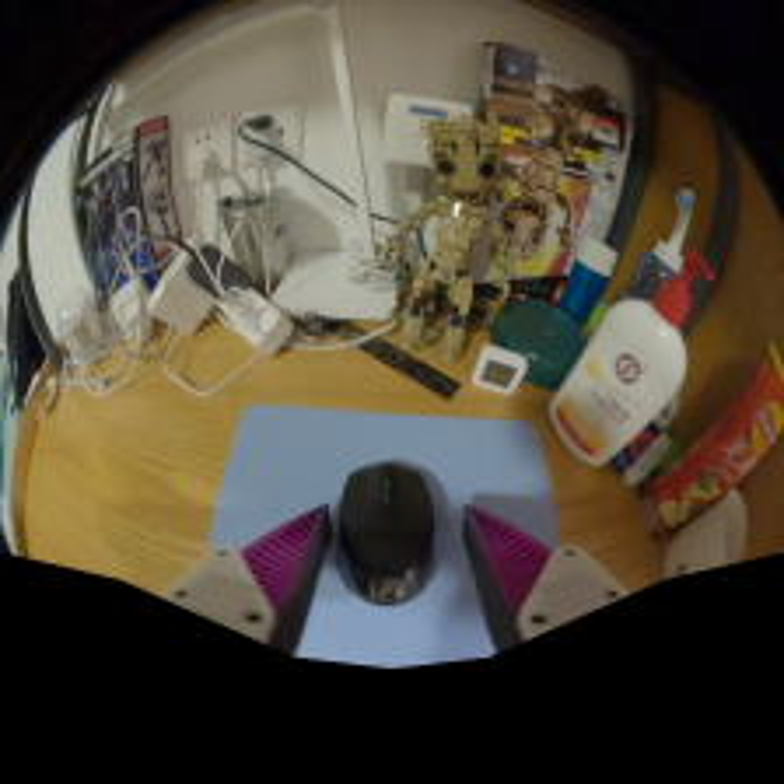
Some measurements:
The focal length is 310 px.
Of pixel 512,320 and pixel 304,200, pixel 512,320 is lower.
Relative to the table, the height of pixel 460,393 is 0.0 cm.
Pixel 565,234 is 11.6 cm above the table.
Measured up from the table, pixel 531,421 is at 0.0 cm.
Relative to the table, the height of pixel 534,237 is 10.0 cm.
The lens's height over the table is 21.5 cm.
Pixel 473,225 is 11.9 cm above the table.
